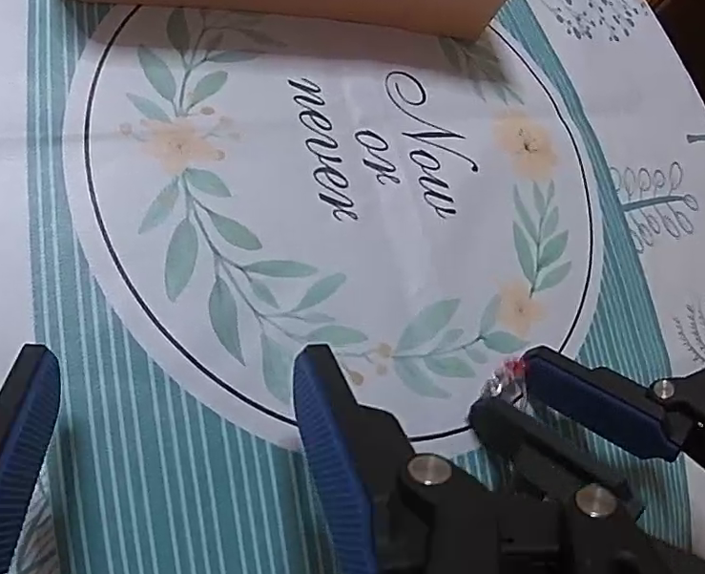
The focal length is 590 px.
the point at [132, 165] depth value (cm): 16
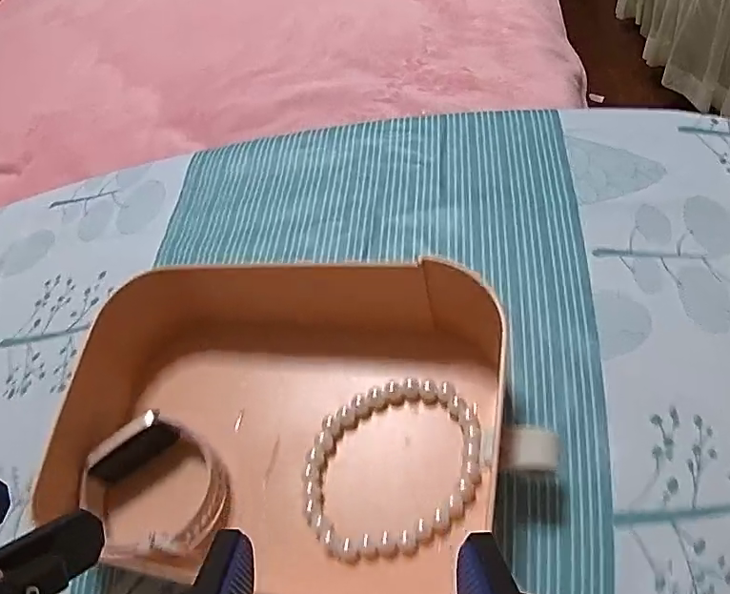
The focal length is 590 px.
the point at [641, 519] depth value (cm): 19
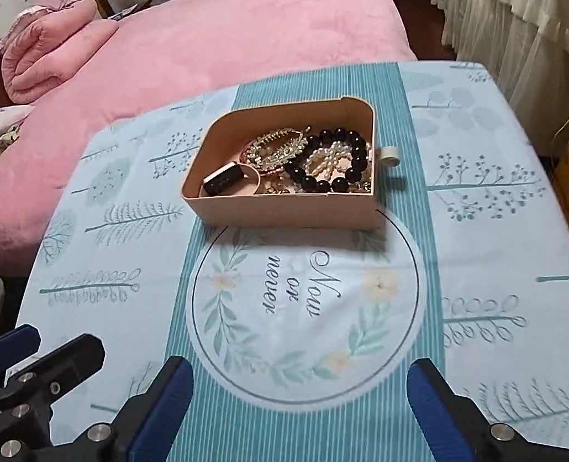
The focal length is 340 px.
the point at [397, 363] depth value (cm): 22
